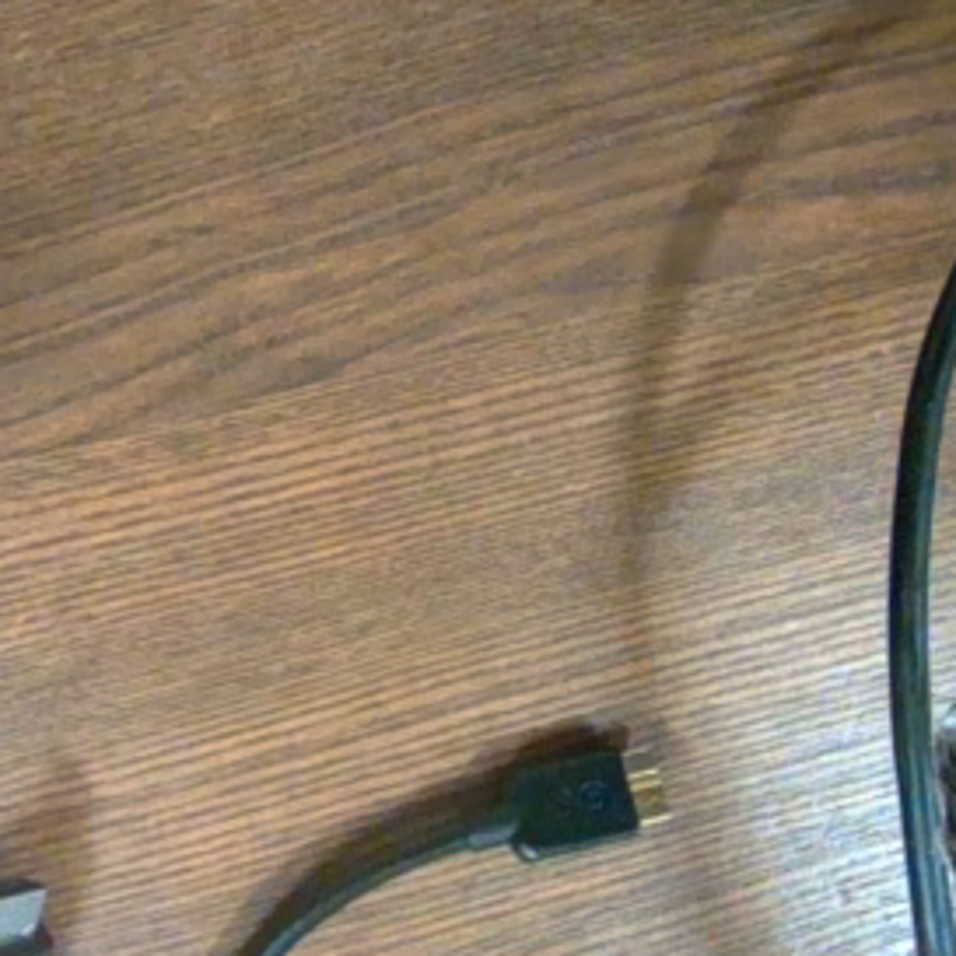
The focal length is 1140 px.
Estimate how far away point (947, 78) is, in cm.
21.1
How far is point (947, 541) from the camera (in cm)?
20.9
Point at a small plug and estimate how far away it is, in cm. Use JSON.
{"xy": [586, 796], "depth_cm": 19.8}
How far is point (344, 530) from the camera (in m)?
0.199
